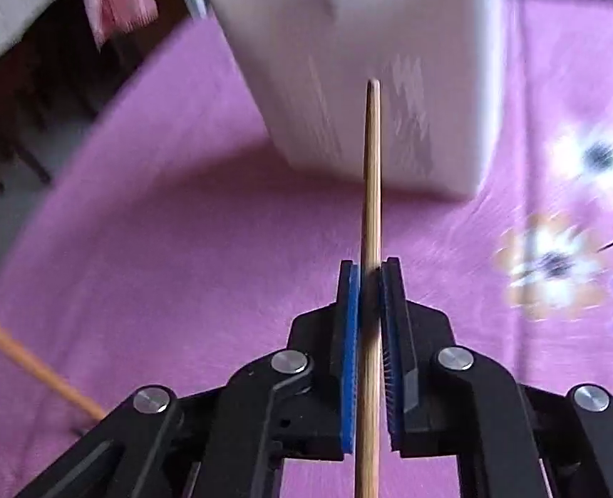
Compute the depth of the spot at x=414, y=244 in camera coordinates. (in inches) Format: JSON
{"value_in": 9.2}
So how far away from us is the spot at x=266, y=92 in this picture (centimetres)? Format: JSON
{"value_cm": 22.9}
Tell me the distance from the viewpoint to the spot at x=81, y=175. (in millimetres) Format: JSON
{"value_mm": 360}
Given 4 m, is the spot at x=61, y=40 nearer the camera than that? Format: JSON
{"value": true}
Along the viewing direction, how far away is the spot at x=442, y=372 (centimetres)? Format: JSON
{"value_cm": 7.8}
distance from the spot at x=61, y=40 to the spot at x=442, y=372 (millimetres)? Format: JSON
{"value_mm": 2141}
